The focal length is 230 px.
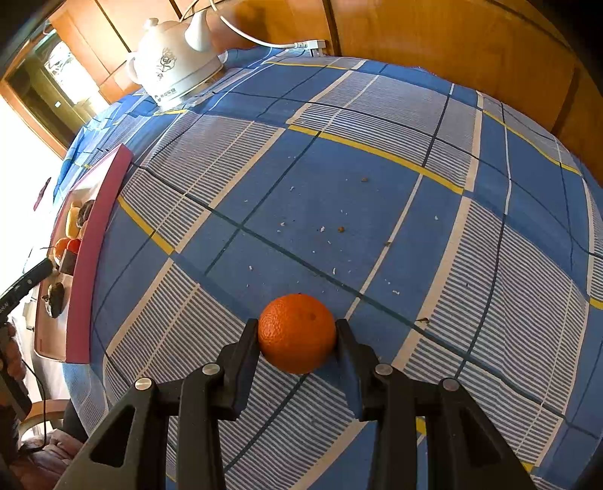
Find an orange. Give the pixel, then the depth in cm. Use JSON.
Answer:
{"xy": [297, 332], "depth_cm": 9.8}

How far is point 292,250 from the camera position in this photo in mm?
148

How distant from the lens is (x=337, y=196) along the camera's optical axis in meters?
0.156

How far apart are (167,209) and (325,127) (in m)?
0.162

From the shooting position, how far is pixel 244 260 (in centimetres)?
15.2

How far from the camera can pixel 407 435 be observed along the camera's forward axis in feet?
0.150

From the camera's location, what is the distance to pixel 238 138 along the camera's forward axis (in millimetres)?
203

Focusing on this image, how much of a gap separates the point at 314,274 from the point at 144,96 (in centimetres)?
76.3

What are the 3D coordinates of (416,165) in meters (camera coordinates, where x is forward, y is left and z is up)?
(0.151, -0.093, 0.076)

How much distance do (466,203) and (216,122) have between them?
0.870 ft

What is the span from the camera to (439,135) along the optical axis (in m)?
0.157

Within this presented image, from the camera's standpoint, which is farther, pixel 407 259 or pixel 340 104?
pixel 340 104

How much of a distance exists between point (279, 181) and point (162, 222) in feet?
0.365

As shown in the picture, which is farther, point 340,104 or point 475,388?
point 340,104

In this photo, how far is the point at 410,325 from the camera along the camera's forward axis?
0.379 feet

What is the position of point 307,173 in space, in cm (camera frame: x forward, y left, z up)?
(16.8, -0.8, 6.8)

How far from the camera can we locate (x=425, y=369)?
0.104 m
